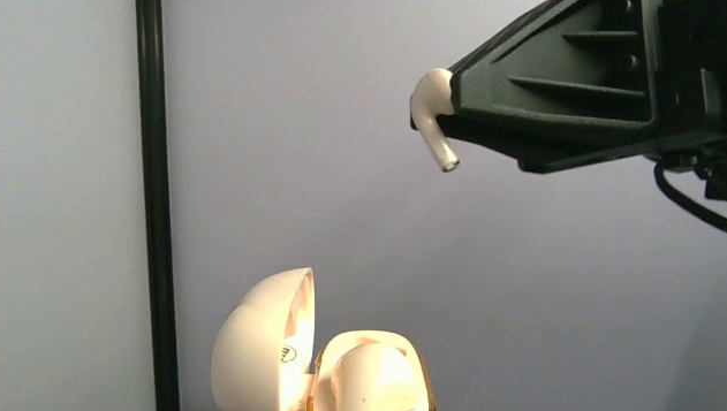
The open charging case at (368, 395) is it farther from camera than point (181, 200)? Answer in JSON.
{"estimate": false}
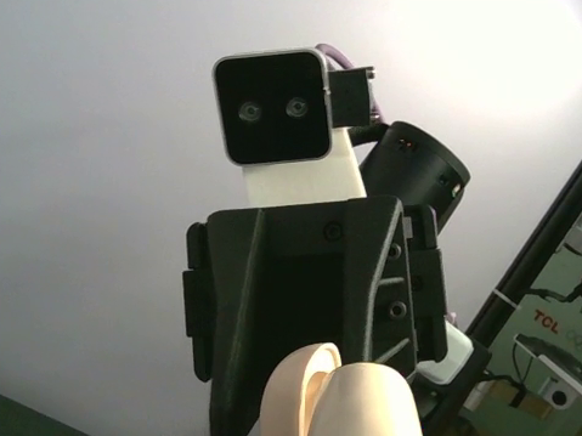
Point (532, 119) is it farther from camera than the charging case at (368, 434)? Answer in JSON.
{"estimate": true}
